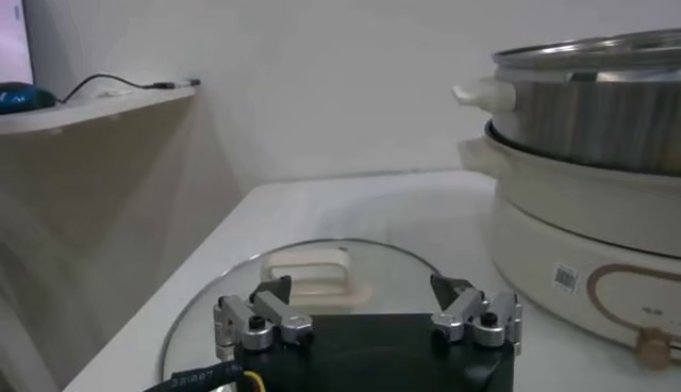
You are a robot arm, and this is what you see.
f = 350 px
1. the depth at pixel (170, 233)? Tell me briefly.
The camera sees pixel (170, 233) at a depth of 79.9 centimeters.
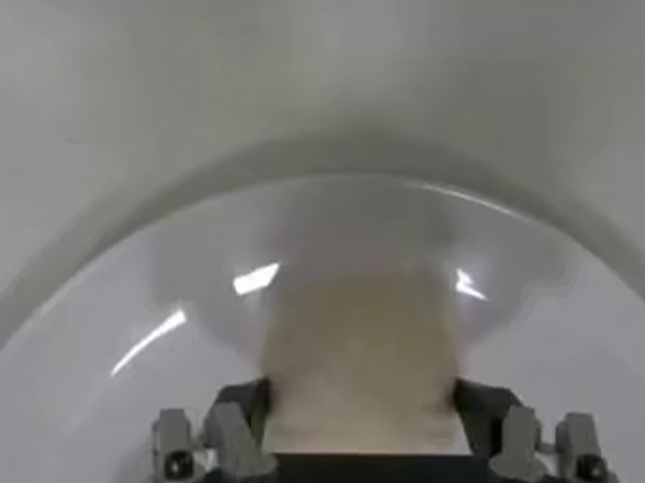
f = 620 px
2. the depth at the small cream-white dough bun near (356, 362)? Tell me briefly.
The camera sees the small cream-white dough bun near (356, 362) at a depth of 24.3 centimeters.
